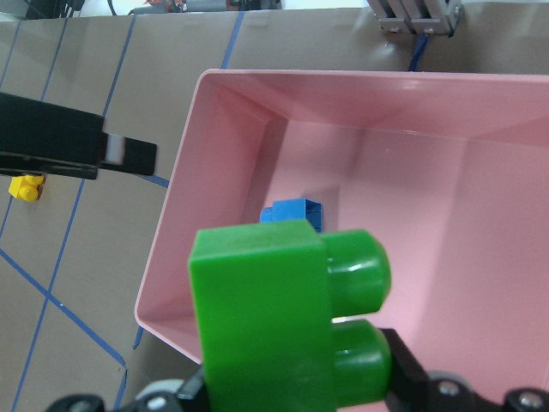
In the tool frame, the up-or-down offset from the tool line to the green block at (271, 283) is 3.9 cm up.
Distance from the fingertips to the blue block at (302, 208): 21.2 cm.
The left-right offset of the green block at (271, 283) with respect to the end effector is 1.3 cm to the left.
